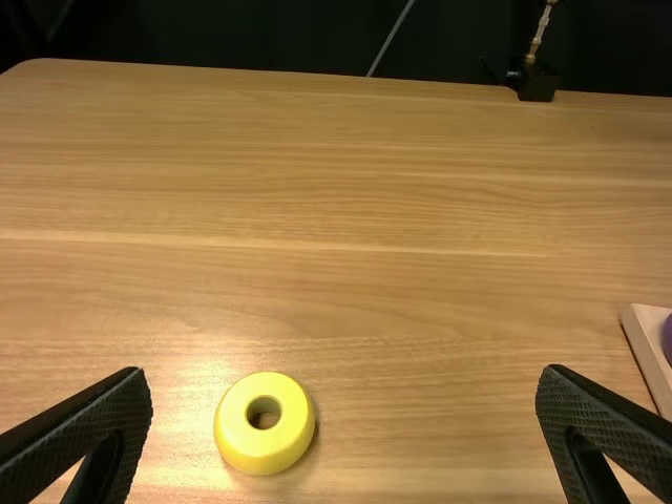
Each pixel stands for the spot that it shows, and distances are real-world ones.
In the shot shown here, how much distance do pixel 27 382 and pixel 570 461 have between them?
0.838ft

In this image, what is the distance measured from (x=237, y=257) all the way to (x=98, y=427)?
0.234 metres

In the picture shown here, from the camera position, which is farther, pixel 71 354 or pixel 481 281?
pixel 481 281

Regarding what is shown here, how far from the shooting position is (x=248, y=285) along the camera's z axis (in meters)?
0.278

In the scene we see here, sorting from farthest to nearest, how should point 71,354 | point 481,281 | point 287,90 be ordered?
point 287,90
point 481,281
point 71,354

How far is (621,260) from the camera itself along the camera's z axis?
0.320 m

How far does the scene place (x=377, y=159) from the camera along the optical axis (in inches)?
16.18

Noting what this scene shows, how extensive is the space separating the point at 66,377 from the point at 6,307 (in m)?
0.074

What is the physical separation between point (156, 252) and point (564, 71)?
0.603 meters

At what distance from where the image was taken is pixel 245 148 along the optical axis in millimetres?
408

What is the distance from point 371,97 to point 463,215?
245mm

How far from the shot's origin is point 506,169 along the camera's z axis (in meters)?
0.411

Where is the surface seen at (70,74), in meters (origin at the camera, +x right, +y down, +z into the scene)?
(-0.341, -0.224, 0.516)

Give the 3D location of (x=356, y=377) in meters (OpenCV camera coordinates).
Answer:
(0.010, 0.072, 0.232)

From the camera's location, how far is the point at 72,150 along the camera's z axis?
1.267ft

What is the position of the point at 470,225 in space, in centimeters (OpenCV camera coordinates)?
(10.9, -2.0, 34.2)

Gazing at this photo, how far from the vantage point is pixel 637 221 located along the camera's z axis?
1.186 feet

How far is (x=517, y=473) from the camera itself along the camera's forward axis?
19.9cm

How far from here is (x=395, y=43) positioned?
0.579 metres

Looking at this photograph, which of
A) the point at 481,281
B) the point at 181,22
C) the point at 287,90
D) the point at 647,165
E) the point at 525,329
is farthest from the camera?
the point at 181,22

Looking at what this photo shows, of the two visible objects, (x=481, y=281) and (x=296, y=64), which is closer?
(x=481, y=281)

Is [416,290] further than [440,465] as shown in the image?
Yes

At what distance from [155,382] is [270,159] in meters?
0.240
